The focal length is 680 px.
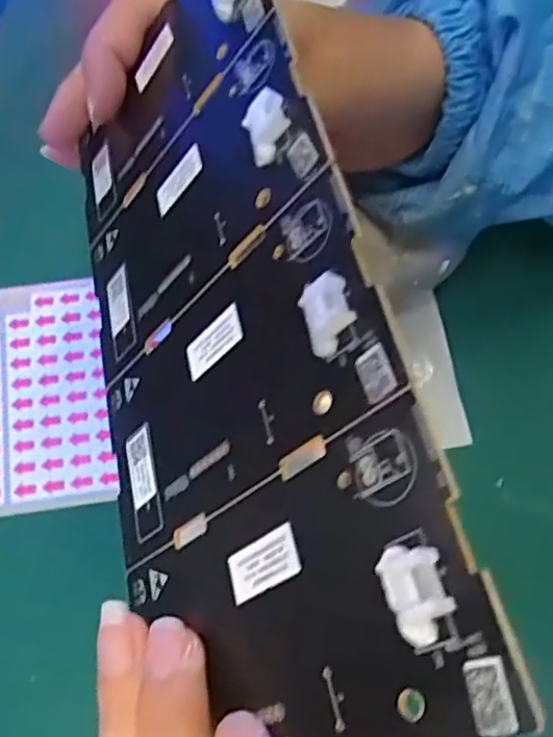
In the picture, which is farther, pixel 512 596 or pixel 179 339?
pixel 512 596

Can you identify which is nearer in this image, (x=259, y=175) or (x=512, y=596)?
(x=259, y=175)

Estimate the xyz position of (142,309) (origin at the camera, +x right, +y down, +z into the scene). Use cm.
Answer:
(-3.9, -1.7, 19.9)

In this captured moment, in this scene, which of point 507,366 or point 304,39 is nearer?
point 304,39

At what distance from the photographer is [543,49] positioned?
0.247 meters

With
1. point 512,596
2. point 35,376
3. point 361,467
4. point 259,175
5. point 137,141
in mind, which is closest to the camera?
point 361,467

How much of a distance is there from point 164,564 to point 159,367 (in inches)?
2.09

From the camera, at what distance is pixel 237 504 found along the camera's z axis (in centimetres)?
14.9

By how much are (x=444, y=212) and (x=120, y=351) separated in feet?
0.443

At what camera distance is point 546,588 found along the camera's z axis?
27.9 cm

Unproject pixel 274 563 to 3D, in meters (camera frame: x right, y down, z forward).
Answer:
(-0.001, 0.040, 0.137)

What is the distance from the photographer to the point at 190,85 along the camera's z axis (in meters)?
0.204

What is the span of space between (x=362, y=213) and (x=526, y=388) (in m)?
0.111

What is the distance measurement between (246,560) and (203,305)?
66 mm

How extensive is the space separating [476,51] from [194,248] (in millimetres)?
134

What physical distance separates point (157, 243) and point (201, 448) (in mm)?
68

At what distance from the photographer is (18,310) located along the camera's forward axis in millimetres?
322

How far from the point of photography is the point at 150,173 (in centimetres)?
21.2

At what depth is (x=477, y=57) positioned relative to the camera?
0.243 meters

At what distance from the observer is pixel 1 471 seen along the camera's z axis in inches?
11.56

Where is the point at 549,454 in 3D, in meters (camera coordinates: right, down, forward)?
(0.121, 0.039, 0.299)

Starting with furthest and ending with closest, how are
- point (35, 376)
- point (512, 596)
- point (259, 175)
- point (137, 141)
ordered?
1. point (35, 376)
2. point (512, 596)
3. point (137, 141)
4. point (259, 175)

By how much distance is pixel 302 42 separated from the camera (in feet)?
0.743
